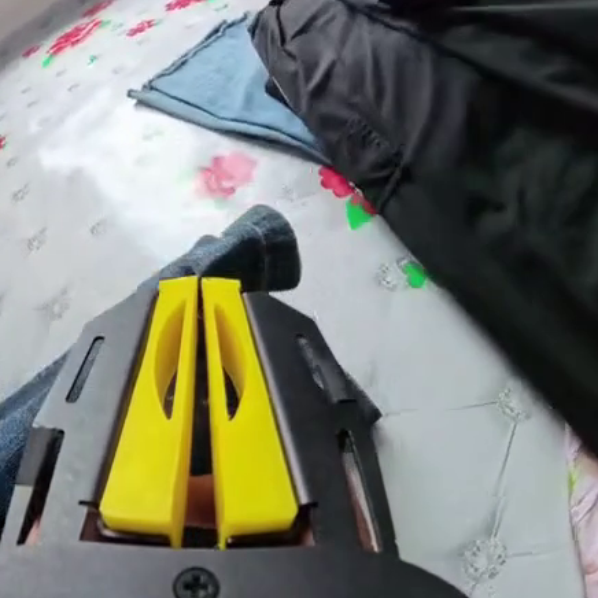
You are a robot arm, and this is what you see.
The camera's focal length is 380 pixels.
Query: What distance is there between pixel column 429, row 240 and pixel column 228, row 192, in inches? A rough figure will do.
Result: My estimate is 9in.
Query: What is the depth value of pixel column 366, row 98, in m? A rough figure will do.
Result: It's 0.32m away.
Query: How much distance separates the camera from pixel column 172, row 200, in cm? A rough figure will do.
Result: I'd estimate 43cm.
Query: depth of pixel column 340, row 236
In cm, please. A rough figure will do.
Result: I'd say 37cm.
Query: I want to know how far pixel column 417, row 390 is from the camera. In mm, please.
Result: Roughly 296mm.
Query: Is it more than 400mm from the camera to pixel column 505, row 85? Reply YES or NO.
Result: NO
